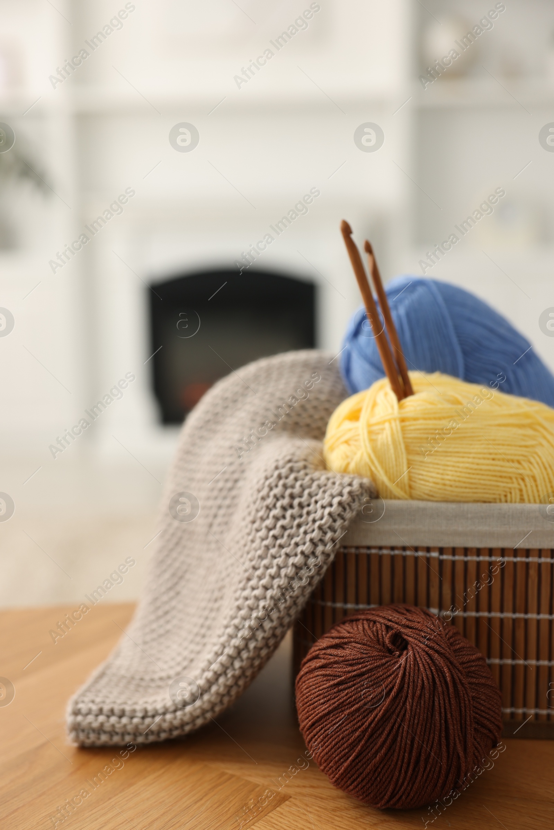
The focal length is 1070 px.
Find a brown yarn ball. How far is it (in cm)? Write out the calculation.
Pixel: (397, 706)
Opposite edges: (317, 641), (472, 769)
Size in pixels = sqrt((472 - 317)**2 + (769 - 641)**2) = 201 px
Physical size ~ 8.4 cm
Distance from the camera = focal length * physical size / size in pixels = 1070 * 8.4 / 201 = 44.7 cm
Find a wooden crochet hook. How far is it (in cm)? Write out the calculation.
Pixel: (371, 309)
Opposite edges: (342, 221), (400, 400)
Size in pixels = sqrt((400 - 342)**2 + (400 - 221)**2) = 188 px
Physical size ~ 9.1 cm
Distance from the camera = focal length * physical size / size in pixels = 1070 * 9.1 / 188 = 51.8 cm
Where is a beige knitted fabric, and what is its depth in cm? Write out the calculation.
Pixel: (227, 553)
Opposite edges: (137, 742), (323, 354)
Size in pixels = sqrt((323 - 137)**2 + (742 - 354)**2) = 430 px
Physical size ~ 21.5 cm
Distance from the camera = focal length * physical size / size in pixels = 1070 * 21.5 / 430 = 53.5 cm
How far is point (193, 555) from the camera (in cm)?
58.3
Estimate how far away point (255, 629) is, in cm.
50.1
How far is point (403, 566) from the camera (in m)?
0.506
